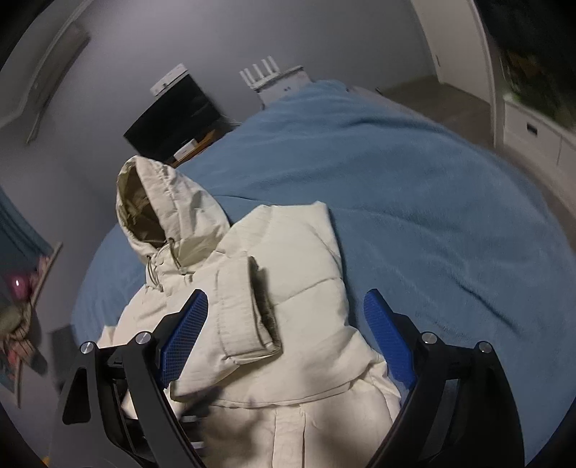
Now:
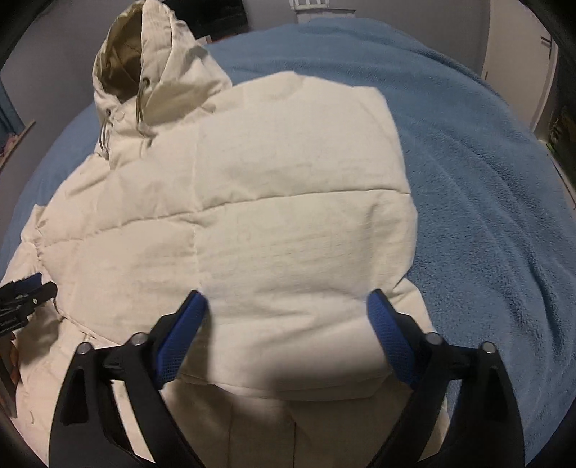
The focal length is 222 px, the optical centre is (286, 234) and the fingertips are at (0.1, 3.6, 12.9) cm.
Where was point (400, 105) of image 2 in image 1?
[339, 199]
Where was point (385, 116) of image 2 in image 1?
[324, 227]
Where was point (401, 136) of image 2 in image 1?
[340, 233]
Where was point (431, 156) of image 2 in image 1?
[363, 237]
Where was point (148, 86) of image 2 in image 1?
[174, 243]
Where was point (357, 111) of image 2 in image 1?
[306, 232]
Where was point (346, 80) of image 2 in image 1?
[301, 193]
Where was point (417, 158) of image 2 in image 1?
[352, 245]
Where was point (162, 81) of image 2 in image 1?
[183, 239]
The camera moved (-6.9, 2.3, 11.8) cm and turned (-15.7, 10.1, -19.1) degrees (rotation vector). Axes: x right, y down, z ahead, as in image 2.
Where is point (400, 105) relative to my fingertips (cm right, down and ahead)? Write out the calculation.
Match in image 1: (339, 199)
Lens distortion: too large to triangulate
Depth by eye ≈ 17.6 cm
Right of the camera ≈ 11.6 cm
Down from the camera ≈ -13.2 cm
From the fingertips = (right, down, depth) - fingertips = (11.6, -13.2, 17.6) - (0.1, 3.6, 12.9) = (11.5, -16.8, 4.7) cm
Would the fingertips close on that exact spot? no
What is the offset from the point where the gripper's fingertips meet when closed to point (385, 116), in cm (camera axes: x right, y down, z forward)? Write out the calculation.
Match in image 1: (324, 227)
Lens distortion: too large to triangulate
Depth by eye ≈ 15.4 cm
Right of the camera ≈ 8.3 cm
Down from the camera ≈ -10.0 cm
From the fingertips = (right, down, depth) - fingertips = (8.3, -10.0, 15.4) - (0.1, 3.6, 12.9) = (8.2, -13.6, 2.5) cm
Would the fingertips close on that exact spot? no
